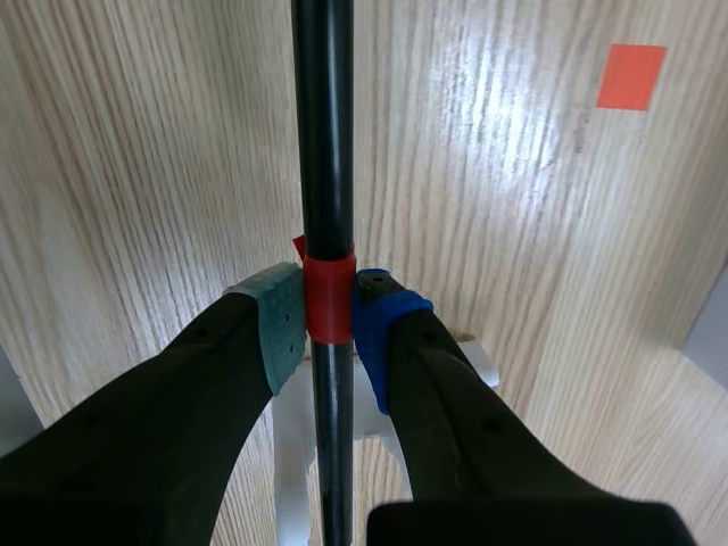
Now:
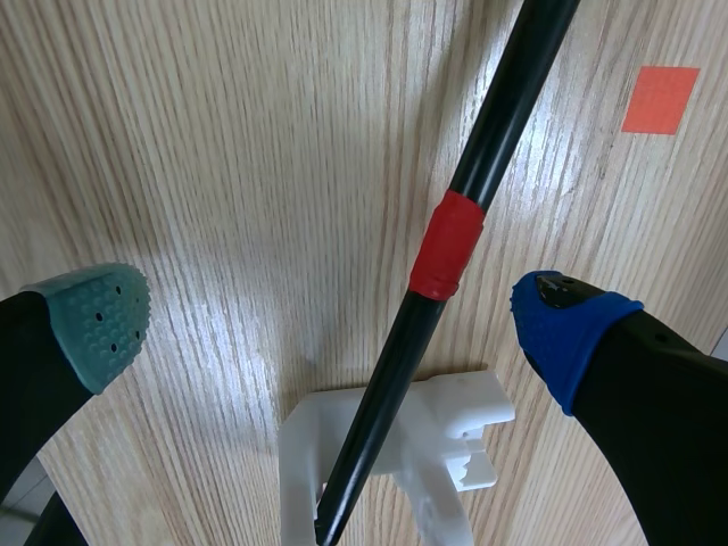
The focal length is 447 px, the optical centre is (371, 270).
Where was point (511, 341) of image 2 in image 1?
[497, 312]
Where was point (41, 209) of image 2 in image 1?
[50, 173]
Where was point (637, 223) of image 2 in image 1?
[614, 197]
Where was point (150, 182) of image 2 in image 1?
[153, 148]
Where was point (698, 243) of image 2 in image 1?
[674, 218]
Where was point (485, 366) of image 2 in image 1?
[471, 337]
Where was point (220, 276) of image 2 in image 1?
[217, 242]
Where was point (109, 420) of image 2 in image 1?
hidden
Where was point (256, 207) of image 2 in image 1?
[252, 174]
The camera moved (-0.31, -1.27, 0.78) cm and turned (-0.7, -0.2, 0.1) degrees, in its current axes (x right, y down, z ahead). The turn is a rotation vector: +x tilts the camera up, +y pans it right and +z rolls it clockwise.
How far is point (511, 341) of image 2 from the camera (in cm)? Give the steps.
In image 1: (497, 312)
Lens distortion: small
With the camera's turn undone = (497, 312) rotated by (0.7, 0.2, -0.1) degrees = (499, 306)
Shift in y = 306 - 341 = -35 px
Pixels from centre = 306 - 270 = 36 px
Depth = (focal length * move down - pixels from centre * move ahead) / shift = (447 * (-1.27) - 36 * 0.78) / (-35) = (-567.69 - 28.08) / (-35) = -595.77 / (-35) = 17.0 cm
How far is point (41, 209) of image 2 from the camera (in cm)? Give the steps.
In image 1: (50, 173)
Lens distortion: small
With the camera's turn undone = (50, 173) rotated by (0.7, 0.2, -0.1) degrees = (51, 168)
Shift in y = 168 - 209 = -41 px
Pixels from centre = 168 - 270 = -102 px
Depth = (focal length * move down - pixels from centre * move ahead) / shift = (447 * (-1.27) - (-102) * 0.78) / (-41) = (-567.69 - (-79.56)) / (-41) = -488.13 / (-41) = 11.9 cm
